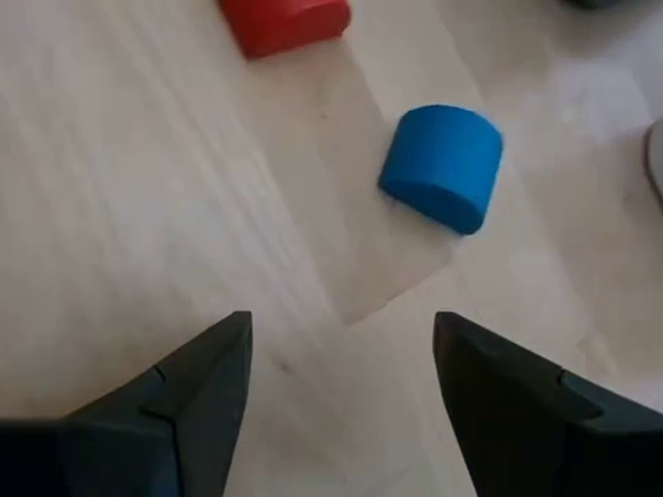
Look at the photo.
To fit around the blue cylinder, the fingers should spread 36 mm.
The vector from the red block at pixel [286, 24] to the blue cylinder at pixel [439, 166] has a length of 62 mm.
